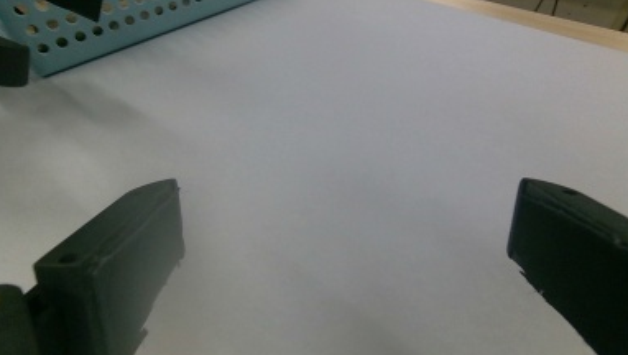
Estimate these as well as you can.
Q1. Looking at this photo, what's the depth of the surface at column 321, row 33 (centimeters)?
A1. About 34.6 centimeters

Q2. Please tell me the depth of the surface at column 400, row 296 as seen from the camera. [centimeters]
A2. About 15.9 centimeters

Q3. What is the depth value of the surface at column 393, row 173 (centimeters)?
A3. About 21.1 centimeters

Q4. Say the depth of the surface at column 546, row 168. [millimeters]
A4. About 210 millimeters

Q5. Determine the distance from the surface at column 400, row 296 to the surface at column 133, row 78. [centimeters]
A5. About 27.1 centimeters

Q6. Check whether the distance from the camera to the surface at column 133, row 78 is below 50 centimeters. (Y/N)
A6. Y

